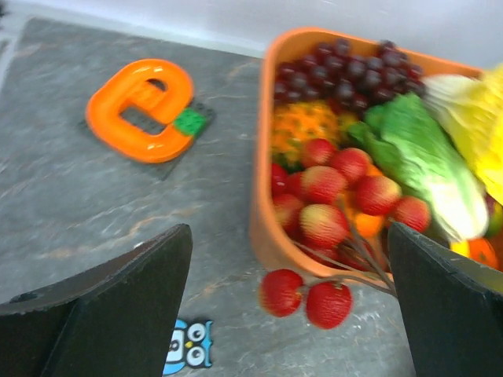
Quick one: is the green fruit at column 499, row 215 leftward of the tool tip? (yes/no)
no

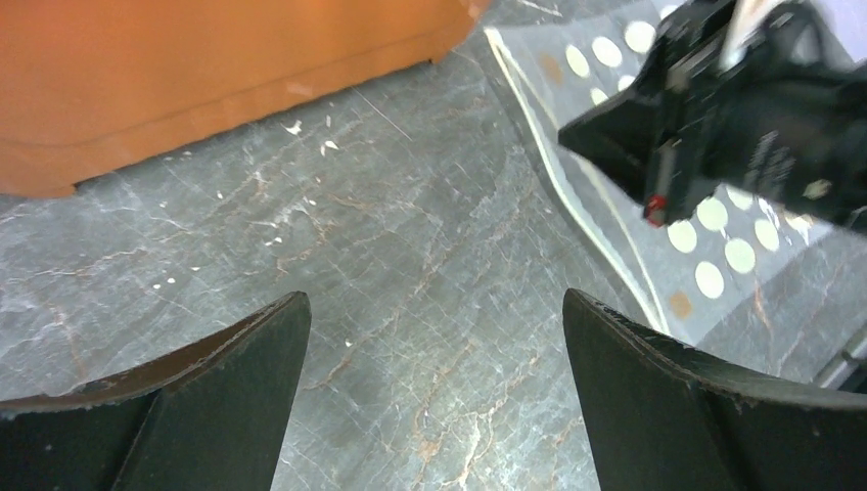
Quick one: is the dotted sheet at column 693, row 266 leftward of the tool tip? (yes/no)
no

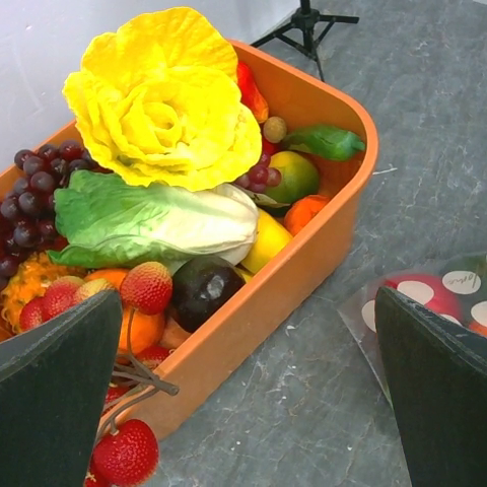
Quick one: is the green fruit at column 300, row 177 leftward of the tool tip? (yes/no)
no

